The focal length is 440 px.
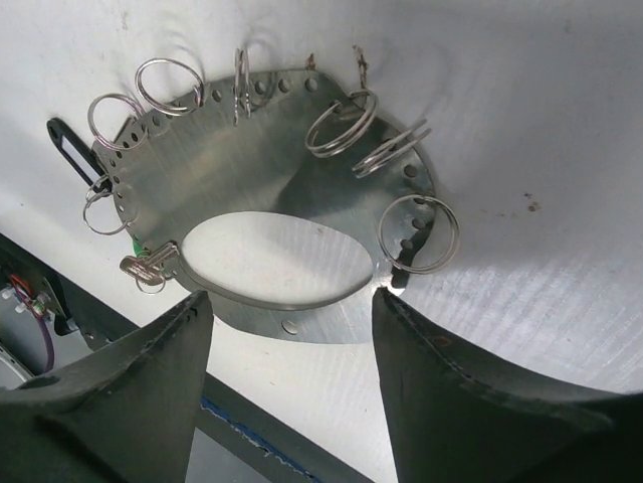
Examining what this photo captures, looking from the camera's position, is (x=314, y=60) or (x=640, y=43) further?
(x=314, y=60)

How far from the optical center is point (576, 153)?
0.337 ft

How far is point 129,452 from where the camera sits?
0.235 feet

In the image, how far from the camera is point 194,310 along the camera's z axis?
117 millimetres

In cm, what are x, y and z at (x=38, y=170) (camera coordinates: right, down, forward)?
(-17.5, -4.4, 25.6)

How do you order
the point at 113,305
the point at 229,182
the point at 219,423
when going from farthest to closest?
the point at 219,423 → the point at 113,305 → the point at 229,182

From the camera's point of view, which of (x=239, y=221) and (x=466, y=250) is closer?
(x=466, y=250)

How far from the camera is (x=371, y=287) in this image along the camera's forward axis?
162 mm

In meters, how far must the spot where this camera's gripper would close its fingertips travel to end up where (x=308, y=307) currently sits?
0.042

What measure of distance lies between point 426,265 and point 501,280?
0.023 metres

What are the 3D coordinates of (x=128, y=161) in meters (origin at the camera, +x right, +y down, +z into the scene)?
(-0.090, -0.037, 0.195)

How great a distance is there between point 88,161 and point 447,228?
179 millimetres

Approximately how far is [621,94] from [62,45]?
0.196 meters

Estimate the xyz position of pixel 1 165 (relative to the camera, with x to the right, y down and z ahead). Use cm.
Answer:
(-22.0, -5.2, 28.3)

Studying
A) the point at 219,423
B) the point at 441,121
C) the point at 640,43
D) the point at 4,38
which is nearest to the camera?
the point at 640,43

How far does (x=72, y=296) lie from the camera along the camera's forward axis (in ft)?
1.204

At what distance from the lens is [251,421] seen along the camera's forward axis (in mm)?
310

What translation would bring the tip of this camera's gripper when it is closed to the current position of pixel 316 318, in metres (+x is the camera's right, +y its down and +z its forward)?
(0.008, 0.014, 0.039)

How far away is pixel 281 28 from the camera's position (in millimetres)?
122

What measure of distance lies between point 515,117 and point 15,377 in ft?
2.653

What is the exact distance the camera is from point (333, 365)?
0.208m

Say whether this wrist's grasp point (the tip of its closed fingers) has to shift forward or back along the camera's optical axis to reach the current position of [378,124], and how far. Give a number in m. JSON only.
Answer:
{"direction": "back", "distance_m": 0.026}

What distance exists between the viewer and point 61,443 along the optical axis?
51 mm

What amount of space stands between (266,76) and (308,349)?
0.426ft

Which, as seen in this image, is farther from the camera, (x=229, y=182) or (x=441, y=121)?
(x=229, y=182)

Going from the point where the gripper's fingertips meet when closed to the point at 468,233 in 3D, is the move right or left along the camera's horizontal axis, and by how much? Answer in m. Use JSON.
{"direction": "right", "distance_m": 0.053}

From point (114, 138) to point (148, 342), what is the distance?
0.137m
